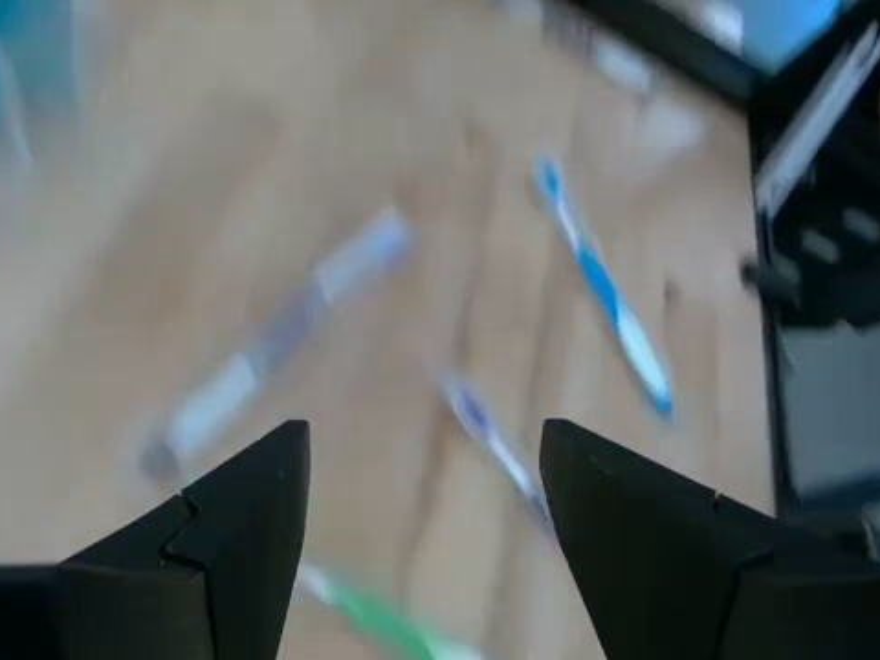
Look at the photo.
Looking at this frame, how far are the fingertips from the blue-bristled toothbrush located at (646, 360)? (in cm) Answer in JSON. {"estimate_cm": 30.7}
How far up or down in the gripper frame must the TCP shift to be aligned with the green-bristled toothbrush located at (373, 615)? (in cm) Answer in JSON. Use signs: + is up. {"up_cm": -14.1}
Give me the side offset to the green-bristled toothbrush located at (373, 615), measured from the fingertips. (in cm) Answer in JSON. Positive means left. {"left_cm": 0.8}
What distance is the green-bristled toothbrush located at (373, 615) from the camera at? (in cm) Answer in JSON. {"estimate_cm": 25.0}
